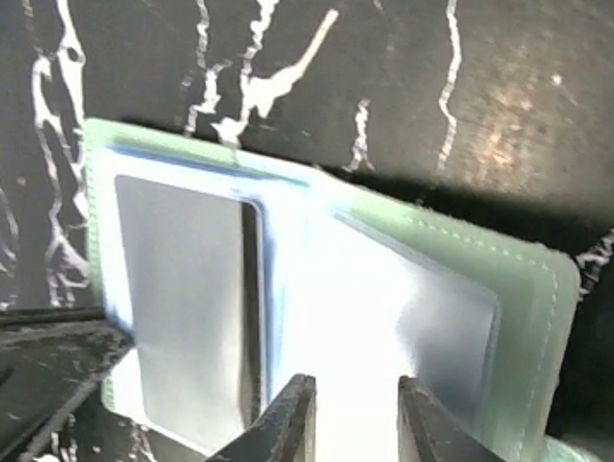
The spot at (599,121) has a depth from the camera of 132 mm.
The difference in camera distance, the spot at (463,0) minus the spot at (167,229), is -55 mm.
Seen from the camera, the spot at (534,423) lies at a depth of 150 mm.
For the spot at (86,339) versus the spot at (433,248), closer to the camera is the spot at (433,248).
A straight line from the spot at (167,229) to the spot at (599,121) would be 121 mm long.
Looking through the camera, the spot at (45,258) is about 257 mm away.
